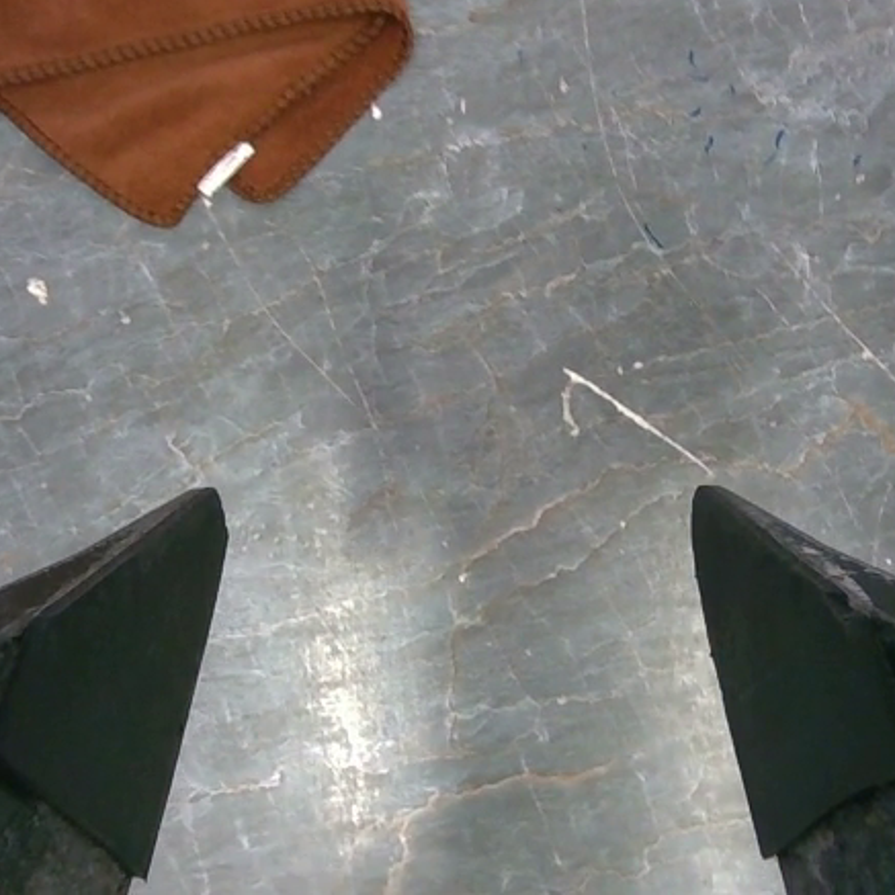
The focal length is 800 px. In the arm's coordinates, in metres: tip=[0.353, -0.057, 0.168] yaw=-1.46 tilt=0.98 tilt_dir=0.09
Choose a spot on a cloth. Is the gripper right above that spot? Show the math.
Cloth: at (107, 25)
Going straight down, the gripper lands at: (450, 493)
Offset right in the image ≈ -0.124 m
Offset up in the image ≈ 0.172 m
Image right, in the arm's axes = (cos(yaw), sin(yaw)) = (cos(-1.46), sin(-1.46)) = (0.111, -0.994)
Image up, in the arm's axes = (-sin(yaw), cos(yaw)) = (0.994, 0.111)
Move = offset right × image right + offset up × image up = -0.124 × (0.111, -0.994) + 0.172 × (0.994, 0.111) = (0.157, 0.142) m
Goal = tip + move = (0.353, -0.057) + (0.157, 0.142) = (0.510, 0.085) m
Distance to move = √(0.157² + 0.142²) = 0.212 m
Lined up (within 0.02 m)? 0.212 ≥ 0.02, so no
